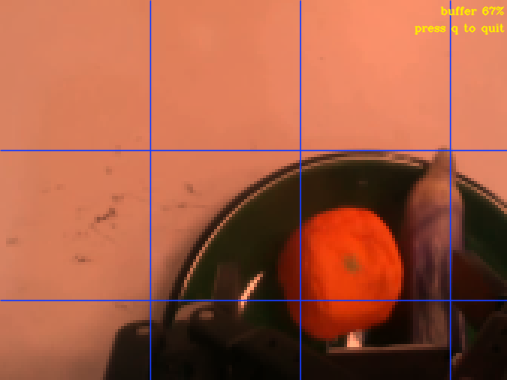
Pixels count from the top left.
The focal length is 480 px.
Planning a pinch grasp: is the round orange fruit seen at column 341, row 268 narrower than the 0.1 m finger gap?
yes
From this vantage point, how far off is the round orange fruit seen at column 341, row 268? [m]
0.226 m
